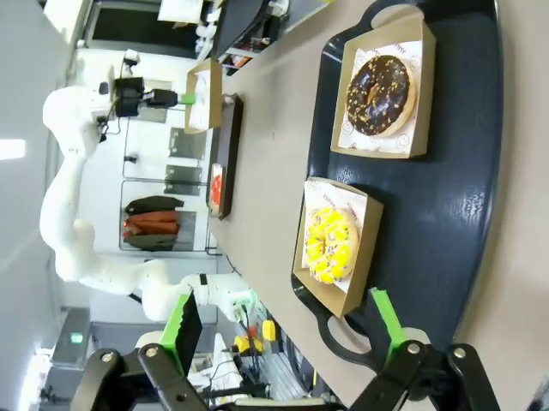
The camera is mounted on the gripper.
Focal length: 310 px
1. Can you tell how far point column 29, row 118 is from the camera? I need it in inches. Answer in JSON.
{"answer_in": 97.3}
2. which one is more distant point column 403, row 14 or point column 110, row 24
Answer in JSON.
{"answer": "point column 110, row 24"}
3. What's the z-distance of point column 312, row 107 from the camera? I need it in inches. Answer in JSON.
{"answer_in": 19.6}
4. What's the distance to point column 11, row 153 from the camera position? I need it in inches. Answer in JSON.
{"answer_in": 86.5}
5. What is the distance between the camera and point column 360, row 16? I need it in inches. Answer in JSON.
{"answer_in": 14.9}
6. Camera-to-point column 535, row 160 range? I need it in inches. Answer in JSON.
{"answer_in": 6.9}
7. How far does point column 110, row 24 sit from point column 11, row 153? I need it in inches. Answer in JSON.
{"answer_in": 96.0}
